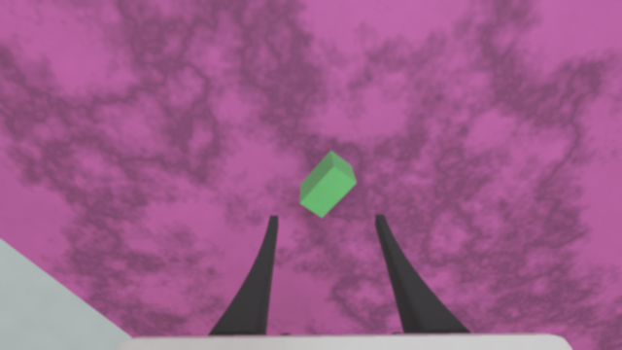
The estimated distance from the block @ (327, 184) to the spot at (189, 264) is 15.3 cm.
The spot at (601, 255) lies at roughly 26.9 cm from the camera.
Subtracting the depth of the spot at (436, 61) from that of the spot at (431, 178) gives 3.9 cm.
